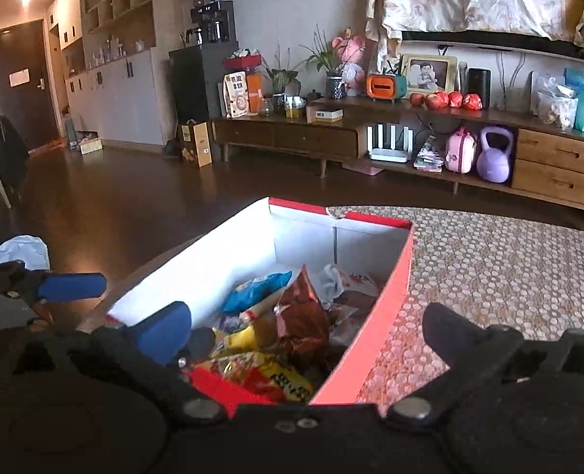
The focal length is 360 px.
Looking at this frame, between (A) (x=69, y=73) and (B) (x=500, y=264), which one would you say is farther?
(A) (x=69, y=73)

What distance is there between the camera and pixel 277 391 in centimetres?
26.0

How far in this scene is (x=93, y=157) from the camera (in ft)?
11.331

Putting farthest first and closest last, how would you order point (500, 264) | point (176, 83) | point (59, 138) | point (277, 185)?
1. point (59, 138)
2. point (176, 83)
3. point (277, 185)
4. point (500, 264)

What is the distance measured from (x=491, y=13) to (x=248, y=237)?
1623mm

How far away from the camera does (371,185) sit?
196.8 cm

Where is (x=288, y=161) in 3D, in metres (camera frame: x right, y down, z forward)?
(-0.026, -0.527, 2.462)

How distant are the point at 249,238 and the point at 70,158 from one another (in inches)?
165.04

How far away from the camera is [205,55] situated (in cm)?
225.1

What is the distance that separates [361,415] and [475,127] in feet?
5.917

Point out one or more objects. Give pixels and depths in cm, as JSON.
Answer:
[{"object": "pebble-patterned cloth", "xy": [518, 270], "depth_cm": 45.1}, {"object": "brown foil bag", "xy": [300, 318], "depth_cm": 31.8}, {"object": "blue bag", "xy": [254, 286], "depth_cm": 40.8}]

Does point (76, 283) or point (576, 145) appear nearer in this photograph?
point (76, 283)

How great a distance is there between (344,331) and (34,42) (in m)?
6.159

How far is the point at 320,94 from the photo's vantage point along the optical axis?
2144mm

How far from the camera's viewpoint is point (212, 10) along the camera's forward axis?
2253 millimetres

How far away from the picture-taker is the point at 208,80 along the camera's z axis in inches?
91.70

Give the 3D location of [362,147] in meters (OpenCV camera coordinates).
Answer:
(0.385, -0.492, 1.899)

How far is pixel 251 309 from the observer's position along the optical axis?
1.226ft
